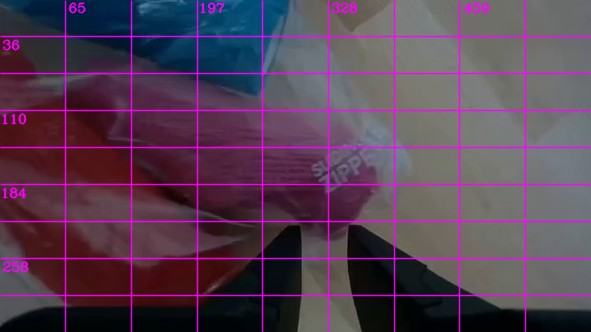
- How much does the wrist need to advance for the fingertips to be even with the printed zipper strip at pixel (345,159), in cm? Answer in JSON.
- {"estimate_cm": 1.0}
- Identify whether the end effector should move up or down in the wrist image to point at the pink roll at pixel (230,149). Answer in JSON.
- {"estimate": "up"}
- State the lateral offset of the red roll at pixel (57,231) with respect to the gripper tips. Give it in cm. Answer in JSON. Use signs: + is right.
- {"right_cm": -9.0}
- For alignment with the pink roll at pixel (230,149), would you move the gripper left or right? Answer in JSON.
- {"estimate": "left"}
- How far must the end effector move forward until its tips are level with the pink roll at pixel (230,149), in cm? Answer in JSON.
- {"estimate_cm": 1.2}
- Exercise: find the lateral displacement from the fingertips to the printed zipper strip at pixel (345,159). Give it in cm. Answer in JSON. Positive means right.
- {"right_cm": 0.7}
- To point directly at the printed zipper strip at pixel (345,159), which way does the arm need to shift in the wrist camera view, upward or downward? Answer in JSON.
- {"estimate": "up"}
